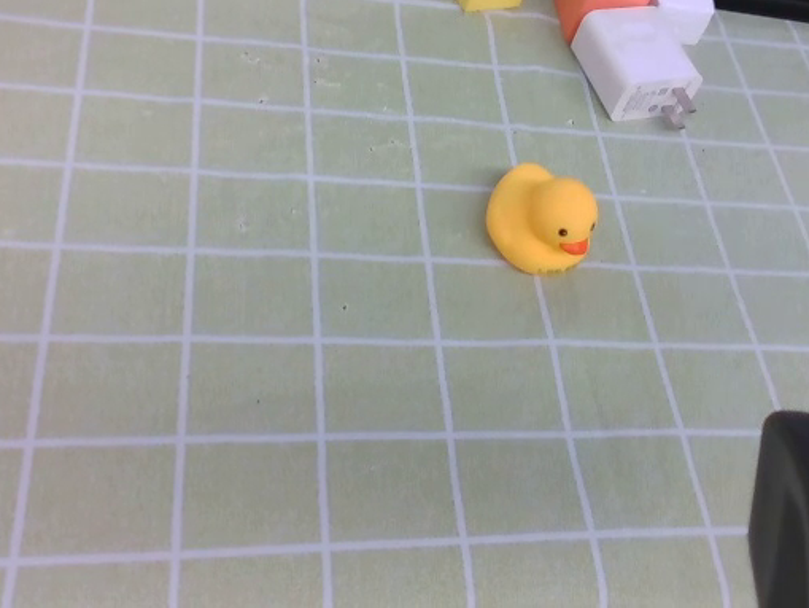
> Give me the width of the small white block @ [633, 59], please. [cm]
4.8 cm
> In terms of depth, which comes first from the camera: the rubber duck @ [541, 214] or the small white block @ [633, 59]?
the rubber duck
